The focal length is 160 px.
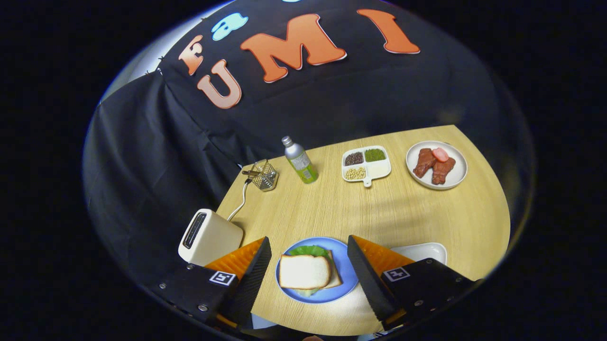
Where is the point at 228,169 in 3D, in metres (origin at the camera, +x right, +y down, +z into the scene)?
(-0.629, -0.067, 1.126)

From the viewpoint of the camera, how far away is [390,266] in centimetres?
7.7

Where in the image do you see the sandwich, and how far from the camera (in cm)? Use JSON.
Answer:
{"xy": [305, 271], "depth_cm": 28.5}

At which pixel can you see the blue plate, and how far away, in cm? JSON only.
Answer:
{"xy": [344, 277], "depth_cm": 26.6}

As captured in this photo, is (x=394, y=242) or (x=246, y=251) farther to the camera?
(x=394, y=242)

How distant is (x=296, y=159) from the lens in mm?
493

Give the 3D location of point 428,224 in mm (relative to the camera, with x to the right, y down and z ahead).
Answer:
(285, 130, 266)

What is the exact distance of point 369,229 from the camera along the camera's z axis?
0.342 meters

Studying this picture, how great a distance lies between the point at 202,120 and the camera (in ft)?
2.924

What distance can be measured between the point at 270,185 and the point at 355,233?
0.403 metres

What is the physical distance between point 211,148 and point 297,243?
1065 mm

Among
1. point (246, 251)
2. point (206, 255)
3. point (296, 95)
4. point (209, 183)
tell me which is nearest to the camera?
point (246, 251)

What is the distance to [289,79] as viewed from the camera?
54.3cm

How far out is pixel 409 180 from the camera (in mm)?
382

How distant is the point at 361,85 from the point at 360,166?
0.377m

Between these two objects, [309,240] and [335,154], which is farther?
[335,154]

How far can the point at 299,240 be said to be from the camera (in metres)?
0.398

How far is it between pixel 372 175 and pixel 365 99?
37.1 cm

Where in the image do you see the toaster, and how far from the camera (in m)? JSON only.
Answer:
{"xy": [210, 237], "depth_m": 0.366}

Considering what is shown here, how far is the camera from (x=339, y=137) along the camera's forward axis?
733 mm

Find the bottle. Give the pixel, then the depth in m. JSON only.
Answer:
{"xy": [299, 162], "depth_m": 0.501}
